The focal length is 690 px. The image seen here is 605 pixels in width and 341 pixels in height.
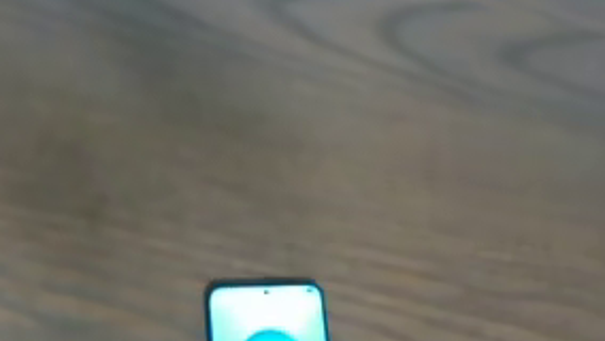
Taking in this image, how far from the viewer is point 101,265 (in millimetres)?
402

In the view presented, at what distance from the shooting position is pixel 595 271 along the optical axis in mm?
537

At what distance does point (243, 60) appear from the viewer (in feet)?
1.607

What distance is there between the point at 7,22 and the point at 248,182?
0.619ft

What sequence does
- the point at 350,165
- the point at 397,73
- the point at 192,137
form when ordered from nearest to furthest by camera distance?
the point at 192,137 → the point at 350,165 → the point at 397,73

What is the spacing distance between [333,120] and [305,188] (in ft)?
0.191

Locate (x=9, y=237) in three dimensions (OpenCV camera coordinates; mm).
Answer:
(-173, 39, 388)

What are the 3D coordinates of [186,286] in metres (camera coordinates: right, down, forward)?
(-0.072, 0.071, 0.417)

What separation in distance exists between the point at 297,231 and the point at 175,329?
10.4 cm

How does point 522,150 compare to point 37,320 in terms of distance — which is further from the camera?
point 522,150

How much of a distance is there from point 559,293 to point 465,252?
77 mm

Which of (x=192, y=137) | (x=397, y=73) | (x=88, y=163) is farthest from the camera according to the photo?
(x=397, y=73)

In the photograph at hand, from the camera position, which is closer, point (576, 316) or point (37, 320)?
point (37, 320)

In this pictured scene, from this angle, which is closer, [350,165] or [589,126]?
[350,165]

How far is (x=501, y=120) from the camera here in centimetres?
55.6

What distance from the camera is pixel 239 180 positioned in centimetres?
45.6

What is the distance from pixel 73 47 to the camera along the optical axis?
445 millimetres

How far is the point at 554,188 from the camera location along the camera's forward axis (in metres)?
0.551

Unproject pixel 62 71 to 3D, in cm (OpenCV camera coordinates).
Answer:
(-15.6, -6.4, 43.7)

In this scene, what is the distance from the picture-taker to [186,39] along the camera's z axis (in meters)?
0.479

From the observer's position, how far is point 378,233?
1.574 feet

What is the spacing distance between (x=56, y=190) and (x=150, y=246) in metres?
0.067

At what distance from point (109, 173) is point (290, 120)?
133mm
